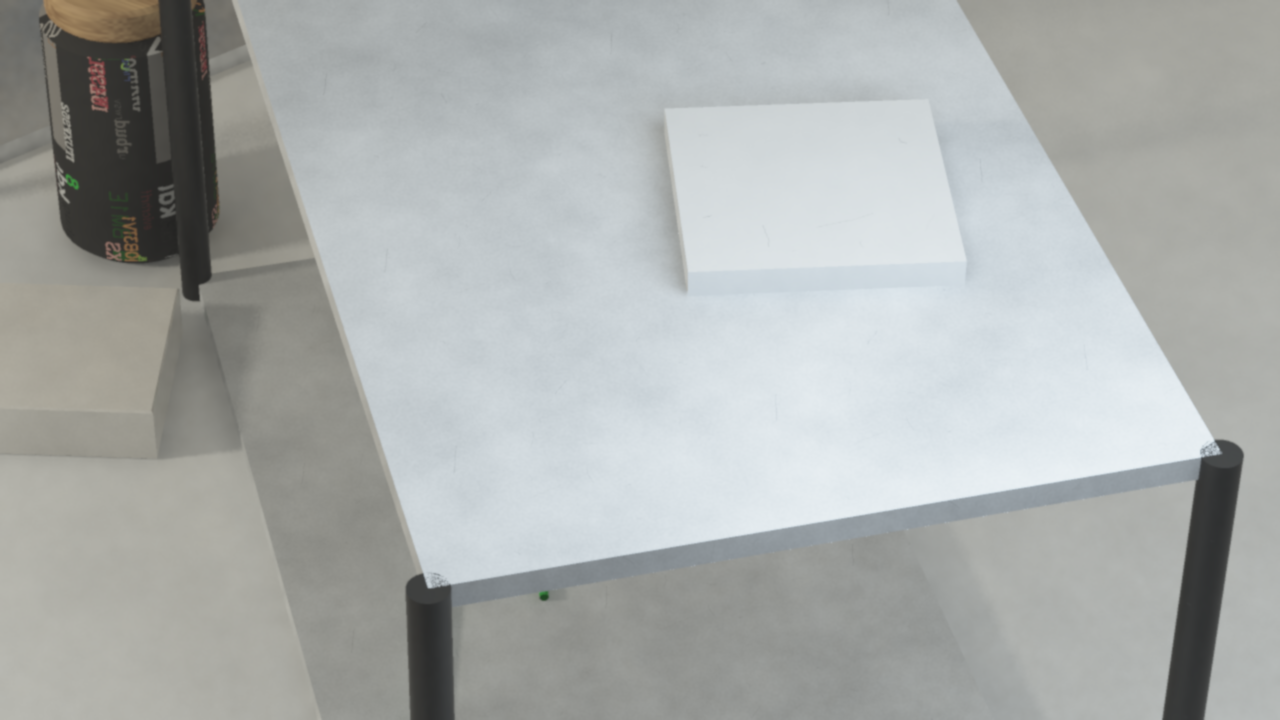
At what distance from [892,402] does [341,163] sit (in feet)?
0.684

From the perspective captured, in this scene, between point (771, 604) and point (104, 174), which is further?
point (104, 174)

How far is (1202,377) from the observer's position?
1553 mm

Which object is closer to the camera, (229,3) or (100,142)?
(100,142)

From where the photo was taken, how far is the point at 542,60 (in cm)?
126.4

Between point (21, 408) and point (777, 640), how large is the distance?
31.8 cm

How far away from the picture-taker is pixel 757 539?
1.084 m

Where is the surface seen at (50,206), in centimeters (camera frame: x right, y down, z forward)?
(-25.6, -6.7, 163.4)

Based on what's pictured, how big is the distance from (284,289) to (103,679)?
231 mm

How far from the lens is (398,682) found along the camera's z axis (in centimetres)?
139.6

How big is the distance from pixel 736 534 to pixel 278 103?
25.6 cm

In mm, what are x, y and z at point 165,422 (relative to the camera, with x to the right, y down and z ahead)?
(-192, 25, 1523)

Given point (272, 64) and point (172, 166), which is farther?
point (172, 166)

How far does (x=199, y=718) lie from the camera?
1393 millimetres

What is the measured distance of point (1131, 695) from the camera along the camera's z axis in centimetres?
140.8

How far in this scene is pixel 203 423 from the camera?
152.3 cm

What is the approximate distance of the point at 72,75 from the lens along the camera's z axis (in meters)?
1.541

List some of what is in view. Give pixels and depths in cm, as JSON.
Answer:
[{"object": "tile", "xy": [812, 198], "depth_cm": 119.0}]
